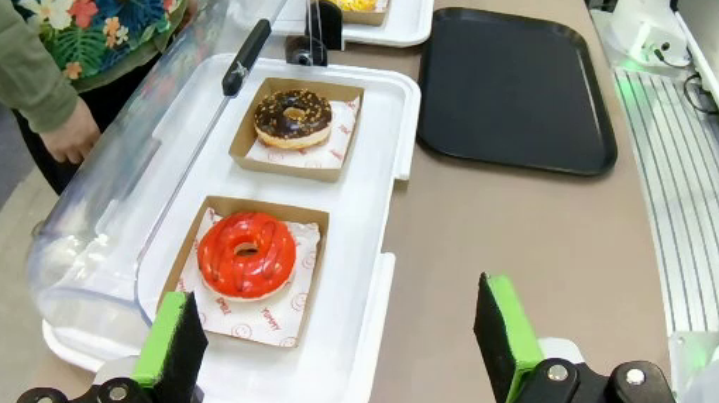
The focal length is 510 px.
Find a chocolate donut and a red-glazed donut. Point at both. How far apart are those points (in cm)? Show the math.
Chocolate donut: at (293, 119), depth ≈ 60.0 cm
Red-glazed donut: at (247, 254), depth ≈ 47.0 cm
Gap across the image ≈ 13.9 cm
Depth gap = 60.0 − 47.0 = 13.0 cm
Straight-line distance = √(gap across the image² + depth gap²) = √(13.9² + 13.0²) = 19.0 cm
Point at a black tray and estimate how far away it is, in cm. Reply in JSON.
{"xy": [511, 90], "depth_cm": 65.7}
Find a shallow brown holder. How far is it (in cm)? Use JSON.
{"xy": [334, 92], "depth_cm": 64.4}
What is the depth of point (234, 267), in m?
0.449
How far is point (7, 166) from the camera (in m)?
1.847
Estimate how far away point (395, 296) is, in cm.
45.8
